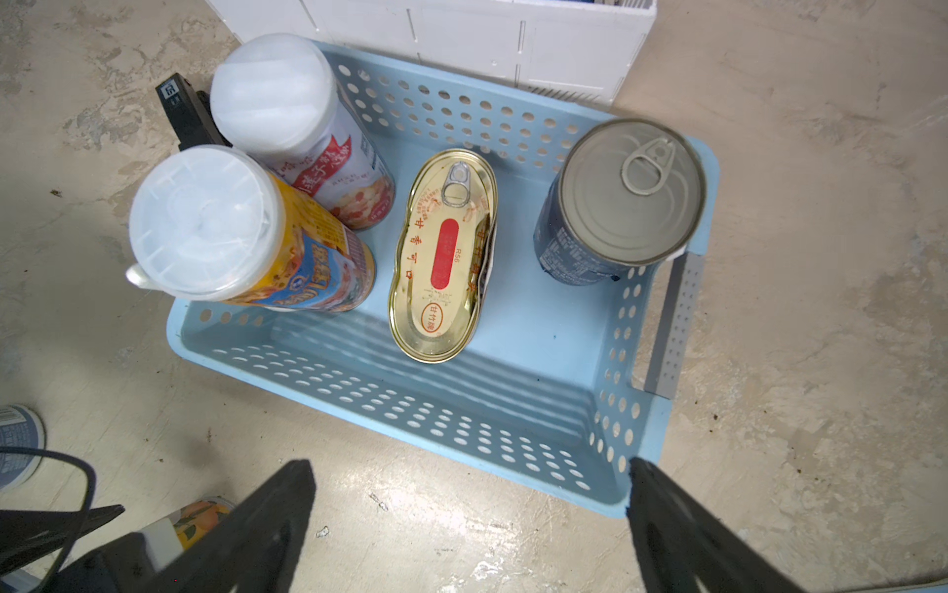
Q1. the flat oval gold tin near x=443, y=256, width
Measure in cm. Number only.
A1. 7.0

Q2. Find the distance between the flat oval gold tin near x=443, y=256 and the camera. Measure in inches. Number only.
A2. 9.6

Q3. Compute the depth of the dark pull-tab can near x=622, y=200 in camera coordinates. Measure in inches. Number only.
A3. 7.0

